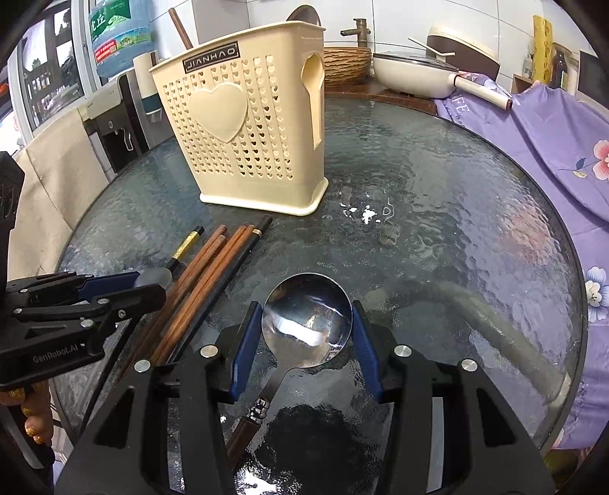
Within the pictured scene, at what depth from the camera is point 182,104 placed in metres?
0.150

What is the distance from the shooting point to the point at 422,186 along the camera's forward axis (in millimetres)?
227

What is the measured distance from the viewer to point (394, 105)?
18.65 inches

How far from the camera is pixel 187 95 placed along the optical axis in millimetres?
142

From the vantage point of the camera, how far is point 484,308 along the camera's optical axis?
0.127 m

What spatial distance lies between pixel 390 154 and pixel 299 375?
0.282m

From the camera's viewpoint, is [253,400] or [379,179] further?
[379,179]

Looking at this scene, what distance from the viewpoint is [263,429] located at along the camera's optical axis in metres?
0.096

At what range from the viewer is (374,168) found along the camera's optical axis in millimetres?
258

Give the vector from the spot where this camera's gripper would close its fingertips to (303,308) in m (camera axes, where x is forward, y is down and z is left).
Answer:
(-0.014, -0.005, 0.002)

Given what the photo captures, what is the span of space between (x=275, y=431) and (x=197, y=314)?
0.298ft

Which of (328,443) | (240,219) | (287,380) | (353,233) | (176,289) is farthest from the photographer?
(240,219)

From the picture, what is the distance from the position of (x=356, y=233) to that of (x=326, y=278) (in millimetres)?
81

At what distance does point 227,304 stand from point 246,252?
4.5 centimetres

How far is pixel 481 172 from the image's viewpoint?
24.8 cm

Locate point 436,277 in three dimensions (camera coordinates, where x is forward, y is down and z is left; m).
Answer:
(0.151, 0.023, -0.097)

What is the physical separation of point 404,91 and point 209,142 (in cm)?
65.3

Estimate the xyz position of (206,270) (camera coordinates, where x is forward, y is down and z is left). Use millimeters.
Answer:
(171, 19, 77)

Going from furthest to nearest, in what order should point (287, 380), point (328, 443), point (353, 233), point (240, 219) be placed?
point (240, 219), point (353, 233), point (287, 380), point (328, 443)

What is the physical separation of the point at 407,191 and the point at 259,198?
0.490 feet

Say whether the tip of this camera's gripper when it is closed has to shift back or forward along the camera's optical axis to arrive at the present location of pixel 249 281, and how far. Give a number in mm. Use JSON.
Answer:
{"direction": "forward", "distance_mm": 36}

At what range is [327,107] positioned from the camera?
46.4cm

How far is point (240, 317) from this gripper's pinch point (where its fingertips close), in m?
0.047

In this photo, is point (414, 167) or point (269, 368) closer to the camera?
point (269, 368)

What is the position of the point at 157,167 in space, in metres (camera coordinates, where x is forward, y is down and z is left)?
(0.343, -0.140, 0.262)

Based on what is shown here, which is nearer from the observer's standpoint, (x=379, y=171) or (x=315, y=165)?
(x=315, y=165)

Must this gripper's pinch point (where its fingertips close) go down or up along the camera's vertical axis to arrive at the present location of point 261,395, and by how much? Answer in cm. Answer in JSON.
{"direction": "down", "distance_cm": 4.2}
